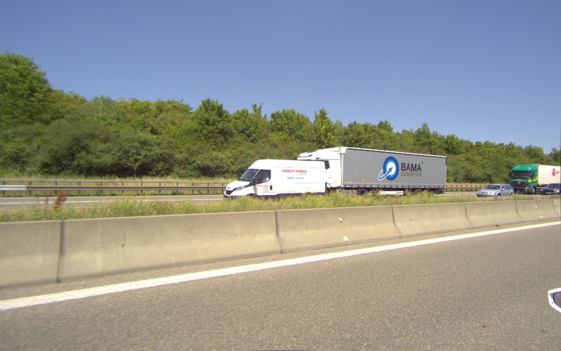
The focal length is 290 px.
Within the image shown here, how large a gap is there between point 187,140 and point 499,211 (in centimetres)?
3348

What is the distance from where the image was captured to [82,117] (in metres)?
33.0

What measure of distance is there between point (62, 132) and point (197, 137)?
48.4 ft

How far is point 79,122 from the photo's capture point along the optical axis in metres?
28.8

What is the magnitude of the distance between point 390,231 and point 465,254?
1827 mm

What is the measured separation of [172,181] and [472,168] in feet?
210

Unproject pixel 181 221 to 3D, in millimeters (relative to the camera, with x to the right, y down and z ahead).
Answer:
(-1752, 726, 4970)

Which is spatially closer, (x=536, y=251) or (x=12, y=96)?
(x=536, y=251)

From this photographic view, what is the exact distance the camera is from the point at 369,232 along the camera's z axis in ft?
23.0

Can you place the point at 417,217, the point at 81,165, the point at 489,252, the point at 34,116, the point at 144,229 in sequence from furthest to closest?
the point at 34,116 > the point at 81,165 > the point at 417,217 > the point at 489,252 > the point at 144,229

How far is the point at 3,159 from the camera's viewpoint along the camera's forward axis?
26.2 m

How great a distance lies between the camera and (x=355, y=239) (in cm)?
662

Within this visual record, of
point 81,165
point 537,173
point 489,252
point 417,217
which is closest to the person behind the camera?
point 489,252

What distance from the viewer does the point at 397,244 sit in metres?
6.51

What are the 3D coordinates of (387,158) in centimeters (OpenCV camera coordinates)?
(921, -160, 2528)

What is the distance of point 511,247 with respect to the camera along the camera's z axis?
644cm

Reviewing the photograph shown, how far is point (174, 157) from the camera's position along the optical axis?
33595 millimetres

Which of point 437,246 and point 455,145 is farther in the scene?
point 455,145

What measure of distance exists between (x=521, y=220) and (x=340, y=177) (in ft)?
42.5

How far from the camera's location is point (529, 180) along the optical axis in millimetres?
39713

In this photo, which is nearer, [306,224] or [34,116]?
[306,224]

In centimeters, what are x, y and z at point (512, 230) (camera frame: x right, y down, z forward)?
(678, 151, 850)

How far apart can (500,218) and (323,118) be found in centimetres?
4561
